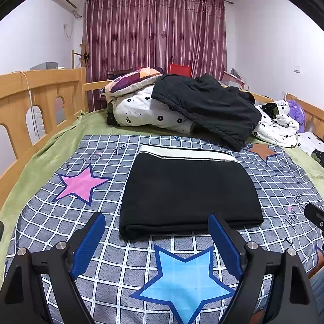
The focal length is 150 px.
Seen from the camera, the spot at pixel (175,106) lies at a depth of 62.6 centimetres.
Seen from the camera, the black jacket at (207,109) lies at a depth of 61.6 centimetres.
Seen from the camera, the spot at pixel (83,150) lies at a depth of 56.3 centimetres.
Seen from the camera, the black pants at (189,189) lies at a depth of 34.0 centimetres.
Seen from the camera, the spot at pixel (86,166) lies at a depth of 47.4 centimetres.
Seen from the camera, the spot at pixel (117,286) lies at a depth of 17.4 centimetres.
